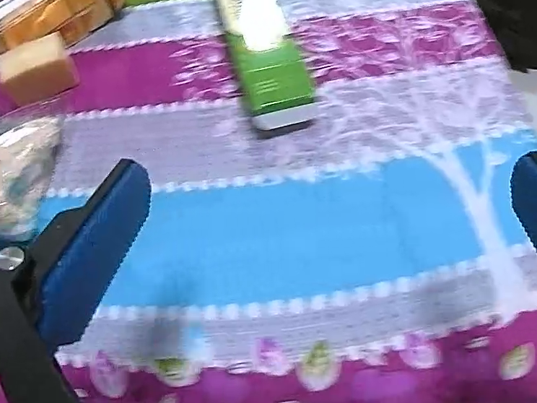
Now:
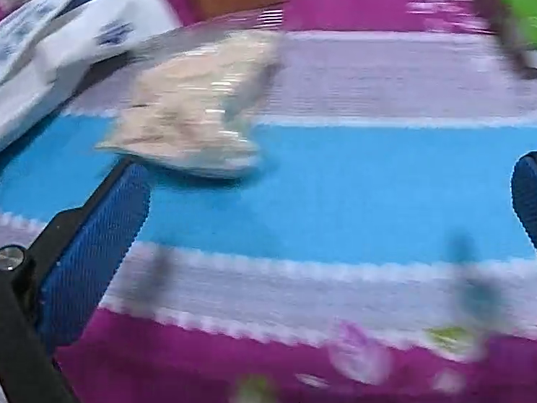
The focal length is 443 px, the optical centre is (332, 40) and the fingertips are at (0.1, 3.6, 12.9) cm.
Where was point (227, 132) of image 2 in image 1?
[10, 207]
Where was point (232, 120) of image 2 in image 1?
[17, 197]
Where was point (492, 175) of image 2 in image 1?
[209, 232]
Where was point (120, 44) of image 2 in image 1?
out of view
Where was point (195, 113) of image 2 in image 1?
out of view
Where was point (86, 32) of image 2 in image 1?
out of view
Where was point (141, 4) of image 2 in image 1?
out of view
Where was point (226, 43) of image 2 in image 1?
[21, 132]
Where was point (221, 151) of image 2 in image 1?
[7, 222]
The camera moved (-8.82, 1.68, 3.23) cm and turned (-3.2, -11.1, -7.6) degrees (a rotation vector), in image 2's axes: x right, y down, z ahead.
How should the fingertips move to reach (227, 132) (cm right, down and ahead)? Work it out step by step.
Match in image 1: (10, 207)
Lens distortion: too large to triangulate
Depth by eye ≈ 15.3 cm
Right of the camera ≈ -3.8 cm
Down from the camera ≈ 3.3 cm
Offset = (right, down, depth) - fingertips = (-3.8, 3.3, 15.3) - (0.1, 3.6, 12.9) = (-3.9, -0.3, 2.4) cm
Between the fingers? no
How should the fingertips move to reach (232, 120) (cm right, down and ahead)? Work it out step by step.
Match in image 1: (17, 197)
Lens distortion: too large to triangulate
Depth by eye ≈ 16.1 cm
Right of the camera = (x - centre x) * depth / focal length = (232 - 332) * 16.1 / 443 = -3.6 cm
Down from the camera = (y - centre y) * depth / focal length = (120 - 40) * 16.1 / 443 = 2.9 cm
Offset = (right, down, depth) - fingertips = (-3.6, 2.9, 16.1) - (0.1, 3.6, 12.9) = (-3.7, -0.7, 3.2) cm
Between the fingers? no
